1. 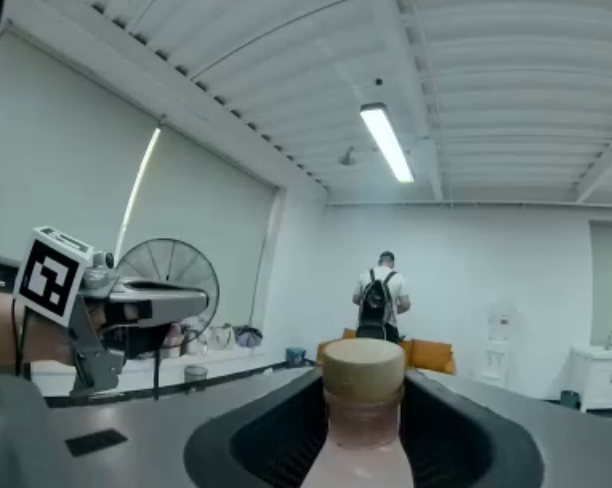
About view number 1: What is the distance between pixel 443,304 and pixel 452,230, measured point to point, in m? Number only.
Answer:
1.05
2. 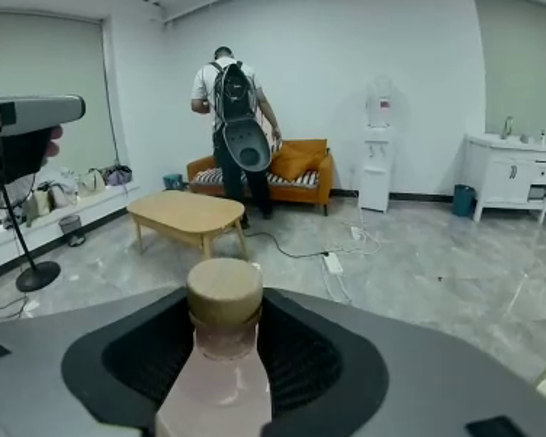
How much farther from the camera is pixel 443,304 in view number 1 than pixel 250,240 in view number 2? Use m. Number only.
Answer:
0.90
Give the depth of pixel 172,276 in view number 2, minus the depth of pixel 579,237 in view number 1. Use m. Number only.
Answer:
-0.42
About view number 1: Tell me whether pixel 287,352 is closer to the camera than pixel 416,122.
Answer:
Nope.
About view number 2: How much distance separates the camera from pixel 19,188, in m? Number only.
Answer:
1.16
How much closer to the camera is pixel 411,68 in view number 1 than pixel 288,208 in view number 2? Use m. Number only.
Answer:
1.17
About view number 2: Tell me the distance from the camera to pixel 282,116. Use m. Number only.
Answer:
2.58
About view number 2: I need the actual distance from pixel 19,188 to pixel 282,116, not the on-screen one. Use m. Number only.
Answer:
2.94
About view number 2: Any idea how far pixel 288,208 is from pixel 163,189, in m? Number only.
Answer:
1.95
